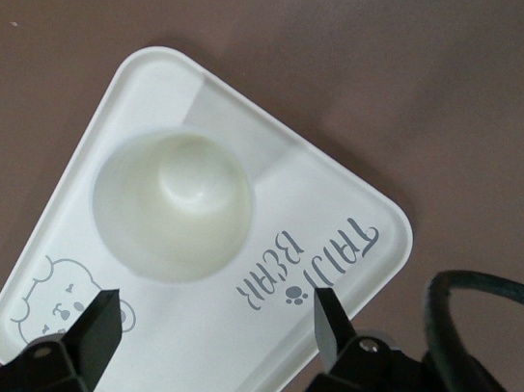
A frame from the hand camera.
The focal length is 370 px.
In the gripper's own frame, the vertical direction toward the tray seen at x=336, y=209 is up.
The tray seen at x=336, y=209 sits 110 millimeters from the gripper's fingertips.
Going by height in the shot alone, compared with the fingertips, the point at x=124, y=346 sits lower.
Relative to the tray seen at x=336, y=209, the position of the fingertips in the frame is lower.
